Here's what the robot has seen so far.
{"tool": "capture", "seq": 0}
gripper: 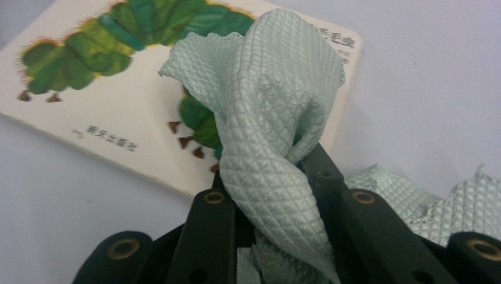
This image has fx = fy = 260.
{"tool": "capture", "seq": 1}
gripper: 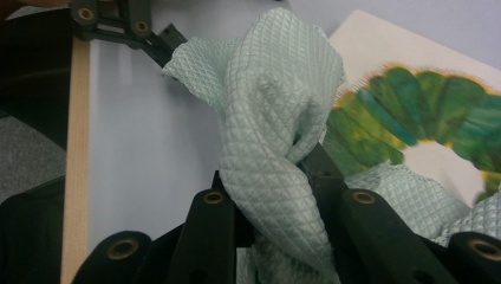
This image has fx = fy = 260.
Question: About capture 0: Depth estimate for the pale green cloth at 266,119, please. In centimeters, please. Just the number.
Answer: 7.8

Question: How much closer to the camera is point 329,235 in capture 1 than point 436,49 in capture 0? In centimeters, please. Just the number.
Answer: 9.5

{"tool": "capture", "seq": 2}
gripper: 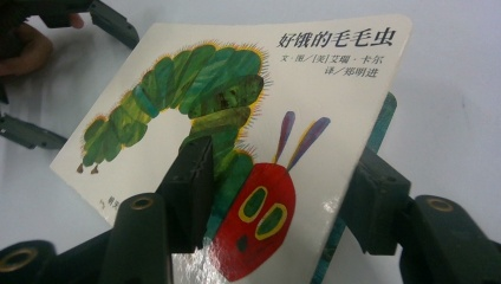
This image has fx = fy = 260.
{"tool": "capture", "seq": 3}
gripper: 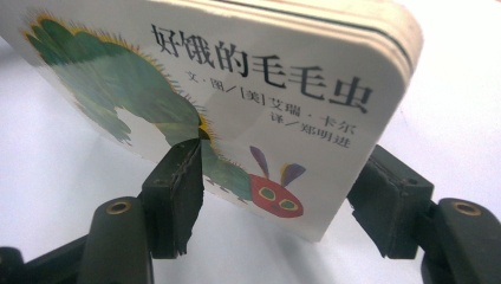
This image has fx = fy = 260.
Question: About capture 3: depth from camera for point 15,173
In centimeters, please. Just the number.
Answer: 18.8

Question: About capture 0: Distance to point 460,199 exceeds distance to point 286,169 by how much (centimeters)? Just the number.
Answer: 3.5

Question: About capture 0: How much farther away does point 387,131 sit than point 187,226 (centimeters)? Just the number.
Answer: 8.0

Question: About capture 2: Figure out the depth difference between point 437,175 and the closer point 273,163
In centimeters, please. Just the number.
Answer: 2.9

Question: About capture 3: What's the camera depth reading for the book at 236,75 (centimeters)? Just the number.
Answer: 6.0

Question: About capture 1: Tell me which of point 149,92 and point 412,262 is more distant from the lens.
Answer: point 149,92

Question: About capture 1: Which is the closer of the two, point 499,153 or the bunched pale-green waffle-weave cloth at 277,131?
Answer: bunched pale-green waffle-weave cloth at 277,131

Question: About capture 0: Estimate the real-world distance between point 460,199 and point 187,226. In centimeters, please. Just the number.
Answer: 11.0

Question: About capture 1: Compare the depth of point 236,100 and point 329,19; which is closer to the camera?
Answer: point 236,100

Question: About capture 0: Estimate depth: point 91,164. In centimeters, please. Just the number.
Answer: 12.7

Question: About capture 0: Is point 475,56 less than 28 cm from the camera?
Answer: yes

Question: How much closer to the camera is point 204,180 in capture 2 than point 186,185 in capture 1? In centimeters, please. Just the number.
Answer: 5.1

